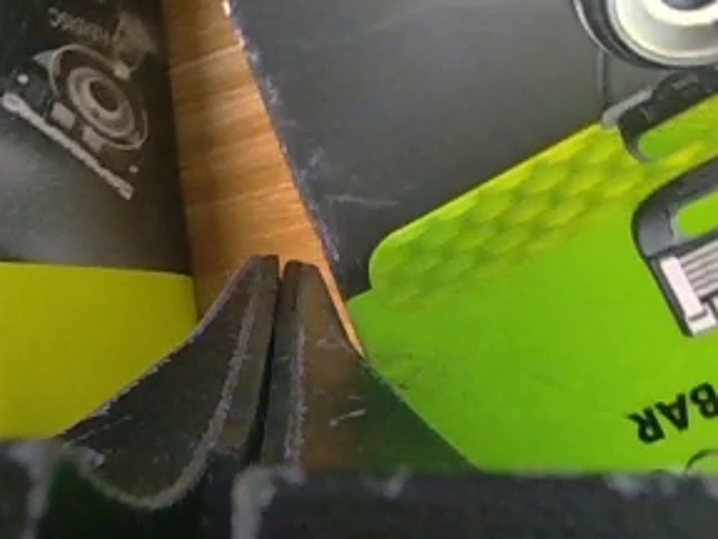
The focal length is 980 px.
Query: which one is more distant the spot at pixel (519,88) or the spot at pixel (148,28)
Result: The spot at pixel (148,28), it's more distant.
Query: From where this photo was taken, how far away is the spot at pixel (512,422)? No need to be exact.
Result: Depth: 10 cm.
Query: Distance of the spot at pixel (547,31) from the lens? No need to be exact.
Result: Somewhere near 10 cm.
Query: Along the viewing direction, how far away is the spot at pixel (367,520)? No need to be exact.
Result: Looks like 3 cm.
